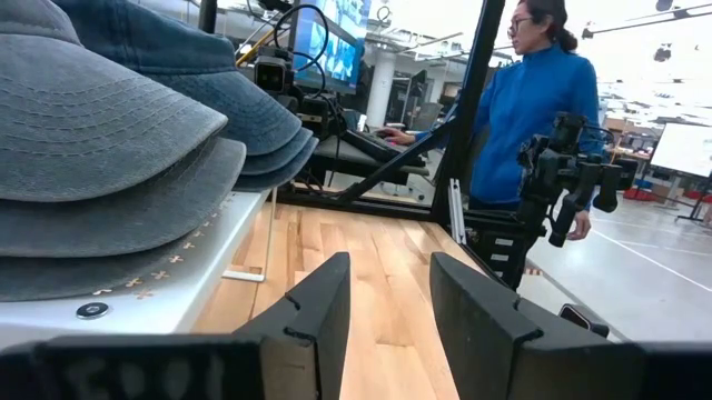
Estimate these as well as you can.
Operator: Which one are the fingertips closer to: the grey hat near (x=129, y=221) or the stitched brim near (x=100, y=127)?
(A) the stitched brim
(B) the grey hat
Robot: B
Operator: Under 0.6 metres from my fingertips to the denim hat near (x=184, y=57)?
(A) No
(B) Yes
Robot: B
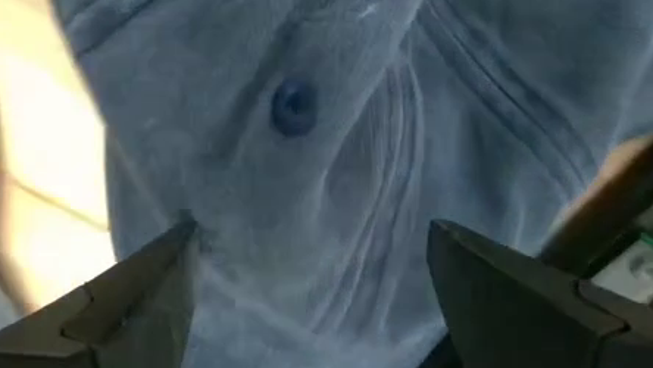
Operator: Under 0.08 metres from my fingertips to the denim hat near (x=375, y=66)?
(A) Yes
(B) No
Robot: A
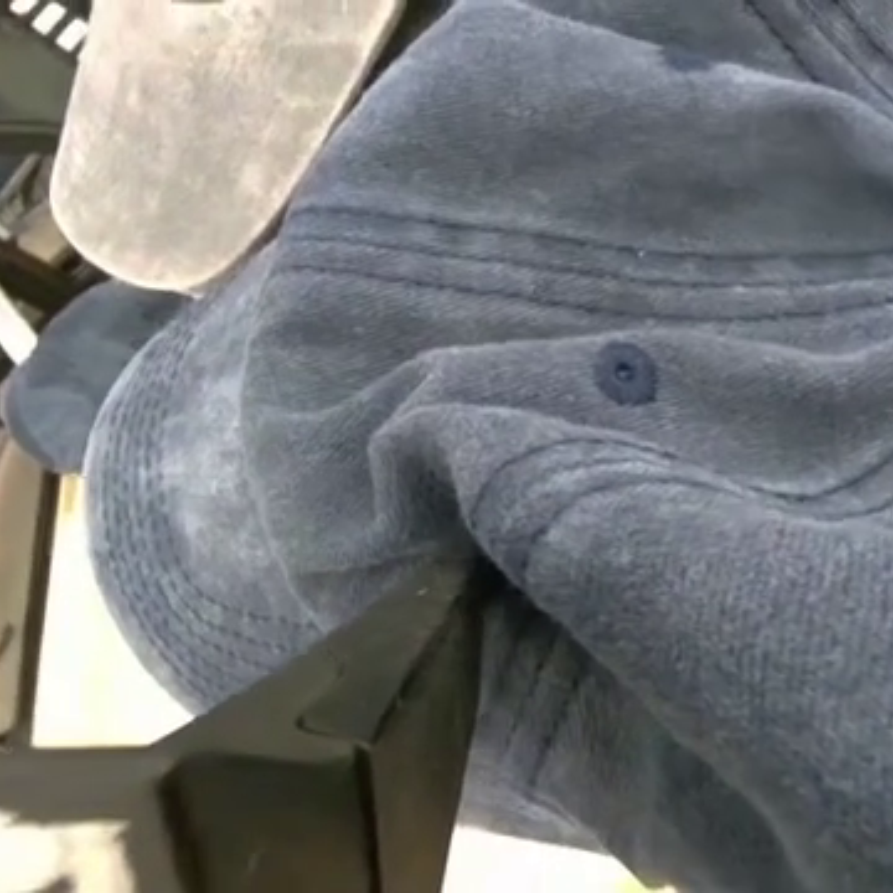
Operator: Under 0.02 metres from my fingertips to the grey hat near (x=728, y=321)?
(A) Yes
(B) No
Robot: B
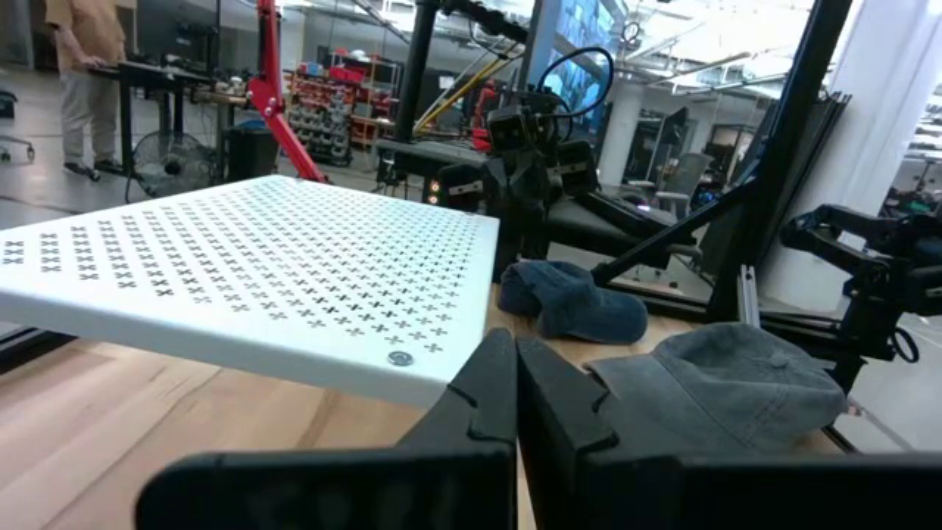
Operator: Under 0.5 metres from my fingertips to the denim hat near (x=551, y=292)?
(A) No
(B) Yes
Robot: B
